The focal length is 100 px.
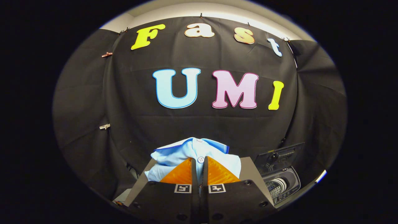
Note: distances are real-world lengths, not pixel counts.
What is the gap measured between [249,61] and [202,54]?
36.1 cm

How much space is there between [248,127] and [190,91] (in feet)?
1.833

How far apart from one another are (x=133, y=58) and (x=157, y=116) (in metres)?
0.551

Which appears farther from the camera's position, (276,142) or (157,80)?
(276,142)

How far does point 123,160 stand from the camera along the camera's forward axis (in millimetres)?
706

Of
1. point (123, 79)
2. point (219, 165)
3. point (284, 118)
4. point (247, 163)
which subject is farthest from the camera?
point (284, 118)

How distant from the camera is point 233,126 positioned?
29.82 inches

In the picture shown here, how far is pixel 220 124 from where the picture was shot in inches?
29.24

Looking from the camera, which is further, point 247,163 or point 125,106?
point 125,106

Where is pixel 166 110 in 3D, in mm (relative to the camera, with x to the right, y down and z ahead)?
(-234, -47, 671)

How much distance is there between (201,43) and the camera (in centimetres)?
54.3

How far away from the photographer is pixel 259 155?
33.2 centimetres

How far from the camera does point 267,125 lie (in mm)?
779

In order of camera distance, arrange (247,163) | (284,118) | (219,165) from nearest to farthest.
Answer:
1. (219,165)
2. (247,163)
3. (284,118)

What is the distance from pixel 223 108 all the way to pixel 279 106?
1.873 ft

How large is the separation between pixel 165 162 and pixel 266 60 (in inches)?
38.94

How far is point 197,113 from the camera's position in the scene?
70.0cm

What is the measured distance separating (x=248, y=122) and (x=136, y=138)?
3.062 ft

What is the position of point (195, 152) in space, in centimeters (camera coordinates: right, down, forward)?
(-0.8, 6.0, 13.9)

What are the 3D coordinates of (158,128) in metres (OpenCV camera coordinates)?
(-0.316, 0.108, 0.708)

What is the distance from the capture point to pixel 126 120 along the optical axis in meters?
0.659

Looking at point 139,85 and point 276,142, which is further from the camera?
point 276,142

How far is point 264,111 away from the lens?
2.420ft
